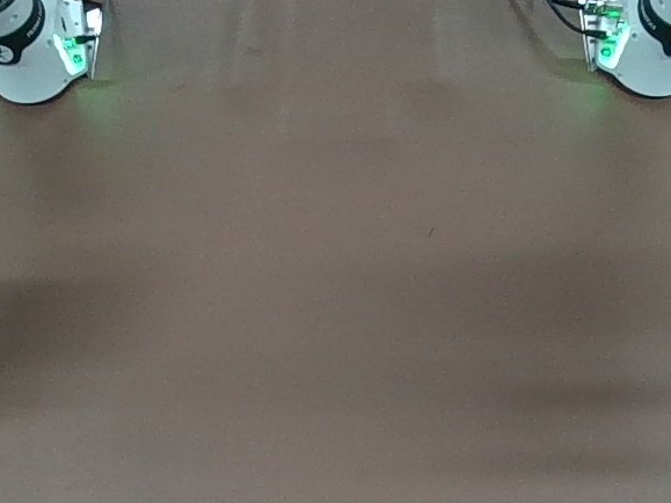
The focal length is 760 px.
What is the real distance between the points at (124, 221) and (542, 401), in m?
0.70
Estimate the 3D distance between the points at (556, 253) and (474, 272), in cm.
13.2
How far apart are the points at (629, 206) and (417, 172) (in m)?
0.34
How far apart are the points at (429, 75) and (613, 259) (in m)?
0.43
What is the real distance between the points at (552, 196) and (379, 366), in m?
0.40
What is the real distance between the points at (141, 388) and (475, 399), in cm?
48.7
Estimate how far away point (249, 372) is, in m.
1.12
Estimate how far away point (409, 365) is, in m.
1.12
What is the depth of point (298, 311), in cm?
115.3
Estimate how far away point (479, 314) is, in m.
1.15
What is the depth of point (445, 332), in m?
1.14
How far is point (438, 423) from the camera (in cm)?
108.8
